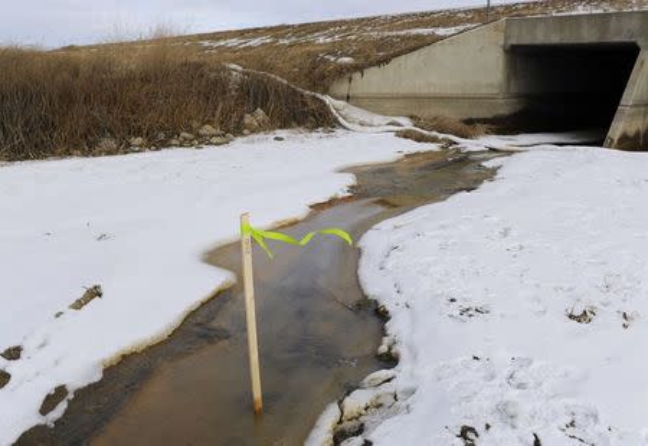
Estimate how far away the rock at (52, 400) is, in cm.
427.0
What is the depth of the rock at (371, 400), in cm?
421.5
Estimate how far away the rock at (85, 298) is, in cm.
541.8
